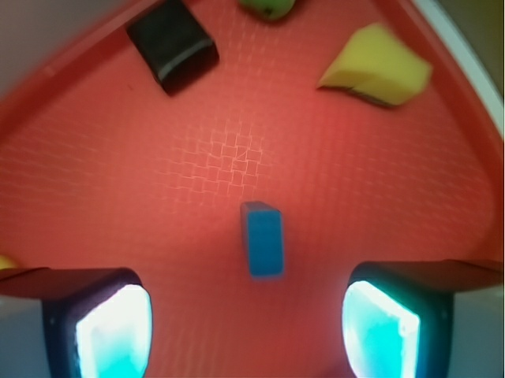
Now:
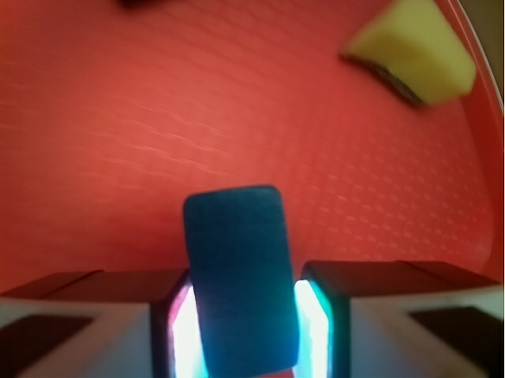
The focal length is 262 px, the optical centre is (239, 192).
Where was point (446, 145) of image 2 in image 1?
[426, 131]
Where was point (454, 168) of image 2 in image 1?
[438, 148]
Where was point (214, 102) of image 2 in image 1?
[233, 140]
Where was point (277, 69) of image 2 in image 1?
[272, 108]
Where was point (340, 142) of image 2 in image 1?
[327, 149]
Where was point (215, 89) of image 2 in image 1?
[233, 131]
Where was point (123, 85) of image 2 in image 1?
[178, 141]
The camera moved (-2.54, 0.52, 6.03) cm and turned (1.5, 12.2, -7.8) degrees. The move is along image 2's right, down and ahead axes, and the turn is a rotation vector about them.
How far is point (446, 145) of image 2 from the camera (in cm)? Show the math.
Same point in image 1: (426, 131)
Lens distortion: too large to triangulate
Depth by eye ≈ 14.9 cm
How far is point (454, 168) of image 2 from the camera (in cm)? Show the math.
Same point in image 1: (438, 148)
Lens distortion: too large to triangulate
Depth by eye ≈ 15.2 cm
